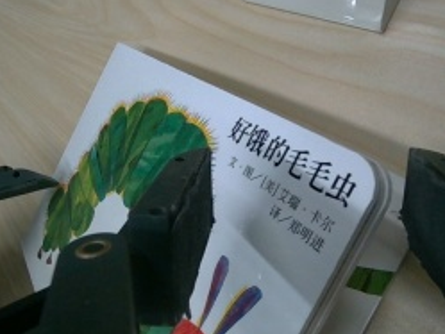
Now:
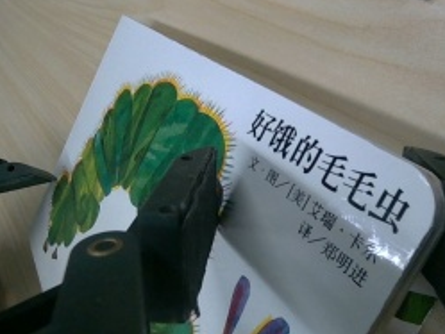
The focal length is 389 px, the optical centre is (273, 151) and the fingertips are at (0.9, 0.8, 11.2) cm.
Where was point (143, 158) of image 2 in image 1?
[136, 165]
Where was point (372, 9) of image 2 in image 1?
[337, 41]
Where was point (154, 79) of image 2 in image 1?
[147, 97]
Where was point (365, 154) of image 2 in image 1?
[323, 148]
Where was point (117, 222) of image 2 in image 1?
[109, 224]
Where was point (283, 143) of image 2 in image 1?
[257, 144]
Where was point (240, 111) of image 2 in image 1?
[222, 120]
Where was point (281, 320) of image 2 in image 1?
[255, 288]
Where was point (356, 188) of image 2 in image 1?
[316, 175]
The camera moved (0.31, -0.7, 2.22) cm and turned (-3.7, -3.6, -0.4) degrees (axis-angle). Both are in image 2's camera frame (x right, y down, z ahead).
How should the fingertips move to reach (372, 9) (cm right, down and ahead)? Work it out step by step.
In image 1: (337, 41)
Lens distortion: small
Corrected for the turn = (337, 41) rotated by (3.7, 3.6, 0.4) degrees = (365, 12)
Parallax in x = 365 − 372 = -7 px, too small to triangulate
Estimated depth ≈ 13.0 cm
Right of the camera = (x − centre x) × depth / focal length = (372 − 273) × 13.0 / 389 = 3.3 cm
Down from the camera = (y − centre y) × depth / focal length = (9 − 151) × 13.0 / 389 = -4.7 cm
From the fingertips = (right, down, depth) − fingertips = (3.3, -4.7, 13.0) − (0.9, 0.8, 11.2) = (2.4, -5.5, 1.8) cm
Would the fingertips close on that exact spot? no
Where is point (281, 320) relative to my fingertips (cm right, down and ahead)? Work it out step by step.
In image 1: (255, 288)
Lens distortion: small
Corrected for the turn = (255, 288) rotated by (3.7, 3.6, 0.4) degrees = (279, 260)
Parallax in y = 260 − 320 = -60 px
Pixels from centre = 260 − 151 = 109 px
Depth = (focal length × move down − pixels from centre × move ahead) / parallax = (389 × (-0.7) − 109 × 2.22) / (-60) = (-272.3 − 241.98) / (-60) = -514.28 / (-60) = 8.6 cm
Right of the camera = (x − centre x) × depth / focal length = (281 − 273) × 8.6 / 389 = 0.2 cm
Down from the camera = (y − centre y) × depth / focal length = (320 − 151) × 8.6 / 389 = 3.7 cm
From the fingertips = (right, down, depth) − fingertips = (0.2, 3.7, 8.6) − (0.9, 0.8, 11.2) = (-0.7, 2.9, -2.6) cm
Would the fingertips close on that exact spot? no
